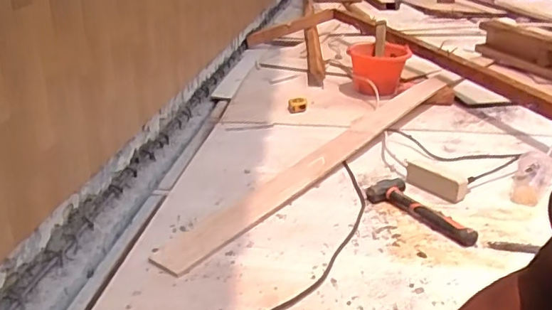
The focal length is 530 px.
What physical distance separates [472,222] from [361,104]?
773 mm

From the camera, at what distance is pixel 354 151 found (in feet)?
4.81

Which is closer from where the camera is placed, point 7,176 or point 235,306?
point 7,176

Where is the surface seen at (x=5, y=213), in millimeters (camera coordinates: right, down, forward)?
(-390, 85, 765)

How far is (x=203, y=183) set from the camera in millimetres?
1337

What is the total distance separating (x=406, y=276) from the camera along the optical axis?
1.02 metres

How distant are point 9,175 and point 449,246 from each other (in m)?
0.83

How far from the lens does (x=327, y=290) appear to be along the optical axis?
3.184 feet

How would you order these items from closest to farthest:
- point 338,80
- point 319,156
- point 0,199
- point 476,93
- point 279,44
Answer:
1. point 0,199
2. point 319,156
3. point 476,93
4. point 338,80
5. point 279,44

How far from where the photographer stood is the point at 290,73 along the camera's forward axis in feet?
7.13

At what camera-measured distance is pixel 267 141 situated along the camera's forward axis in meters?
1.56

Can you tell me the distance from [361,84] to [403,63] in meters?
0.17

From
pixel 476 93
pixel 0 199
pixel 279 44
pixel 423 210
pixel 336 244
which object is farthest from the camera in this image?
pixel 279 44

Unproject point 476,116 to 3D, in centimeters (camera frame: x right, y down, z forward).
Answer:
(66.9, -12.9, 177.3)

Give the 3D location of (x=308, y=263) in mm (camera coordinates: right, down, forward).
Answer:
(64, 215, 1051)

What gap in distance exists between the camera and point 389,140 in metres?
1.56

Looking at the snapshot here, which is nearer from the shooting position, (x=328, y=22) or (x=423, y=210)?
(x=423, y=210)

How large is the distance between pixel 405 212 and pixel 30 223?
0.79m

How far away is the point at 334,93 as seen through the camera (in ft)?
6.48

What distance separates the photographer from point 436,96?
5.970 ft

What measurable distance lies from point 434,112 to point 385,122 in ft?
0.83

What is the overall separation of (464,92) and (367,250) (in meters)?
1.00

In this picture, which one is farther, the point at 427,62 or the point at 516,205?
the point at 427,62
